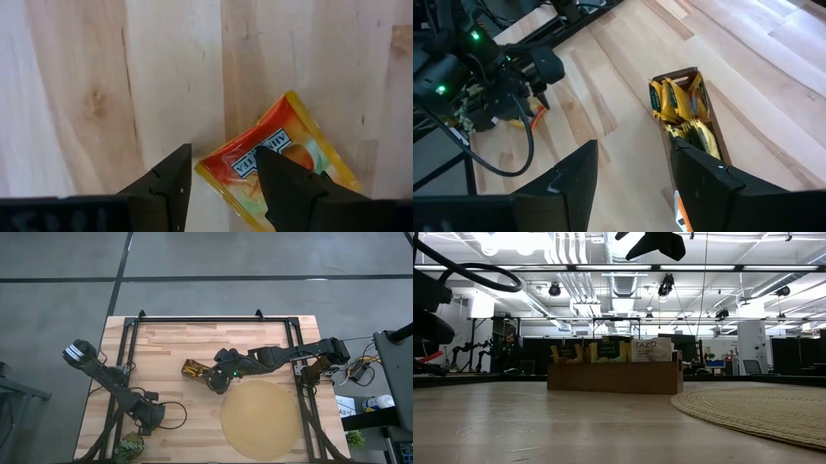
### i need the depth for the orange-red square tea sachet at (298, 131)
Roughly 11.0 cm from the viewpoint.

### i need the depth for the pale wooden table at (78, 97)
Roughly 10.0 cm from the viewpoint.

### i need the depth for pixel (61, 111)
Roughly 10.1 cm from the viewpoint.

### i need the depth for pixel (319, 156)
Roughly 11.3 cm from the viewpoint.

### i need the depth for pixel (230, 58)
Roughly 10.4 cm from the viewpoint.

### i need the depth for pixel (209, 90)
Roughly 10.6 cm from the viewpoint.

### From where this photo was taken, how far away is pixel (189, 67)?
I'd estimate 10.3 cm.

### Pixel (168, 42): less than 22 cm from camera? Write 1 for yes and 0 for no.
1

